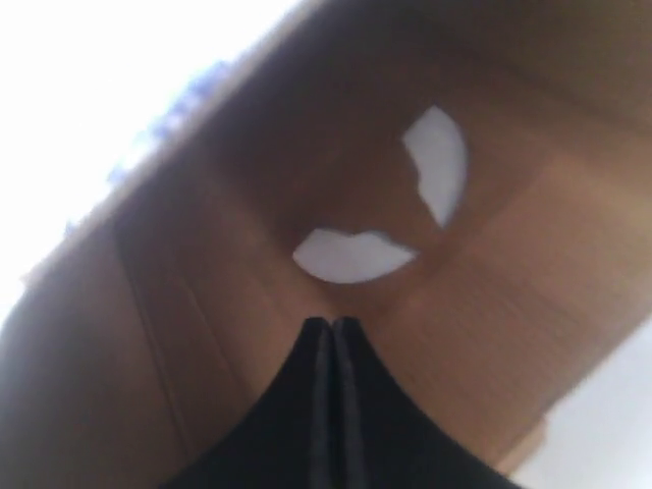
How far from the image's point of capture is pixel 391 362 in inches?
6.48

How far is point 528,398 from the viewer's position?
141mm

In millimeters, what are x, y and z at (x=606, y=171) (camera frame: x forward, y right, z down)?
(158, 88, -16)

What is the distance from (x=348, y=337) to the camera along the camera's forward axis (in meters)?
0.103

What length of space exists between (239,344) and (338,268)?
0.049 meters

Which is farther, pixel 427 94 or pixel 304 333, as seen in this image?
pixel 427 94

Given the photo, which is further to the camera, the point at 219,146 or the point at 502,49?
the point at 219,146

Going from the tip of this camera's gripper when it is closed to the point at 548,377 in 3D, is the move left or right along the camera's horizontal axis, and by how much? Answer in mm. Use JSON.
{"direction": "right", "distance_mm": 61}

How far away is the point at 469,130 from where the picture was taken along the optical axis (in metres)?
0.191

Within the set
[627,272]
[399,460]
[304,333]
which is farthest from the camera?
[627,272]

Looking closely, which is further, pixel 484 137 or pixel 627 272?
pixel 484 137

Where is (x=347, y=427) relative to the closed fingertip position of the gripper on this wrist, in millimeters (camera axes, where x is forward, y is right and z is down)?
(-46, 2, -2)

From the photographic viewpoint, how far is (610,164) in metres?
0.159

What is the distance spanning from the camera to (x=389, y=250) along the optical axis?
185 mm

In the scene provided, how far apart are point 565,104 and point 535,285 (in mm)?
67

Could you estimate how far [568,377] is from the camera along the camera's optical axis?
0.140 m

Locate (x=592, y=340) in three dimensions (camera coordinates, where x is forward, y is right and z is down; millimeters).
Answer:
(141, 75, 33)

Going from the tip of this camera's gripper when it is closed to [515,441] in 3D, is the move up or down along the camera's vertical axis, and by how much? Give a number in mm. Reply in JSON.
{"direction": "down", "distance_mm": 29}

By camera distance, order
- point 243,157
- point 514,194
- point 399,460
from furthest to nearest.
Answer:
1. point 243,157
2. point 514,194
3. point 399,460

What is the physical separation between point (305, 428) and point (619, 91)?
0.512ft

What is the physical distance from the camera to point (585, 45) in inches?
7.09

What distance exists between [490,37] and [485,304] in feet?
0.363

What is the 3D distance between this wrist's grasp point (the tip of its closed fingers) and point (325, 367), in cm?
2.8

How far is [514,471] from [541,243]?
66mm

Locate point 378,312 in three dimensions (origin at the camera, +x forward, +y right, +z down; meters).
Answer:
(0.175, 0.019, 0.032)

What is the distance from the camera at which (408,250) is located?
181mm

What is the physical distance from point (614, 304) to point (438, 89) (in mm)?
107
